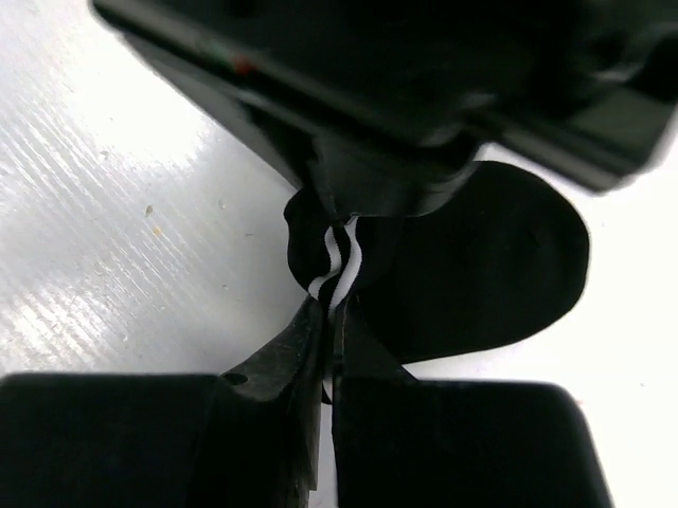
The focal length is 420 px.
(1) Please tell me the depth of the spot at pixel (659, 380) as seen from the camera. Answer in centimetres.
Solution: 20.9 cm.
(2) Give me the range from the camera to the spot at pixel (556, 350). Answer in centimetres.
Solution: 19.0 cm.
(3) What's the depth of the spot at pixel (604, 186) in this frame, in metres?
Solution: 0.044 m.
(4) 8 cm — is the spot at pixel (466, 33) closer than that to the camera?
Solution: Yes.
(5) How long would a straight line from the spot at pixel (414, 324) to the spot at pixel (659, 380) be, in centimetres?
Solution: 14.4 cm.
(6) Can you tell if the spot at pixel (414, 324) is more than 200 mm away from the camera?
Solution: No.
